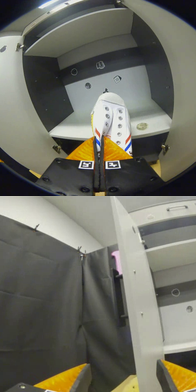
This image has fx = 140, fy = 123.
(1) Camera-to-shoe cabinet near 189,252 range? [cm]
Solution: About 50.5 cm.
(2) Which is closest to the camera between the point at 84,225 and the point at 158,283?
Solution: The point at 158,283.
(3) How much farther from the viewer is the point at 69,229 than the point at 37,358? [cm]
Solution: About 132.7 cm.
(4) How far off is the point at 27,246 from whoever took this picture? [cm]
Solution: About 100.3 cm.
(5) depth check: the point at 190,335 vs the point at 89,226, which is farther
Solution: The point at 89,226.
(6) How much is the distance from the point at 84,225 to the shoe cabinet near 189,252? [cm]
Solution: About 243.3 cm.
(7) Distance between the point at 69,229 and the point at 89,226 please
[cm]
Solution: About 51.9 cm.
